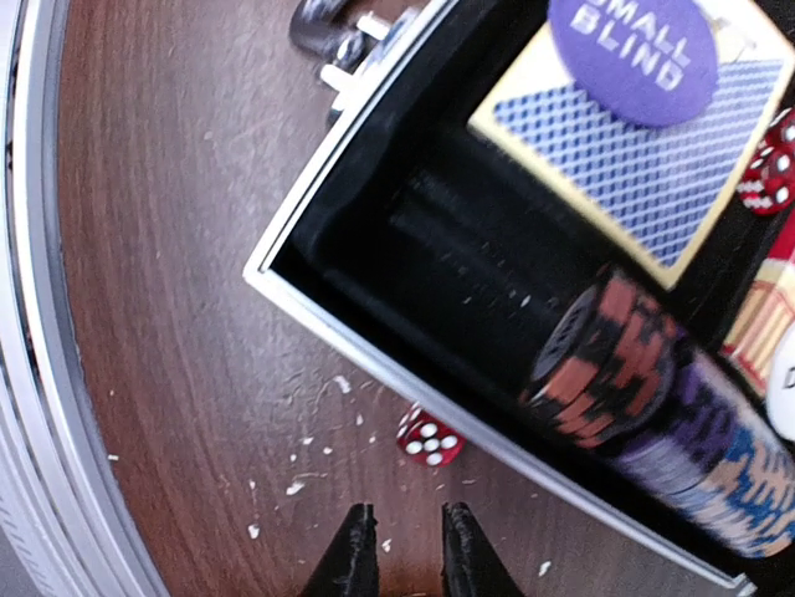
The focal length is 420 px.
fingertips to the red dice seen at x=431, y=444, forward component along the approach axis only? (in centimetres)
2.3 centimetres
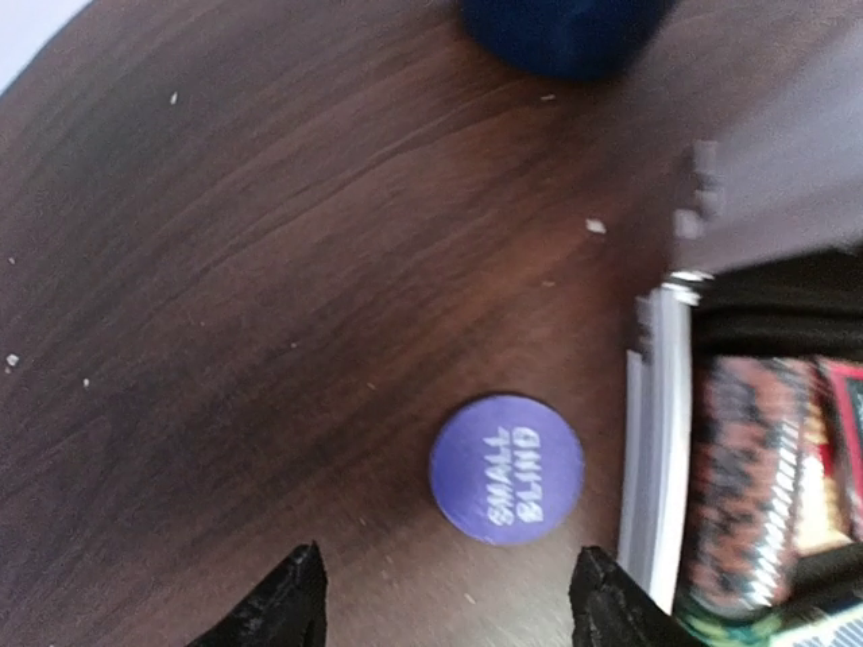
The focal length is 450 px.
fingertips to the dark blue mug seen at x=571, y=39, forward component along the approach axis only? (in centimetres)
9.0 centimetres
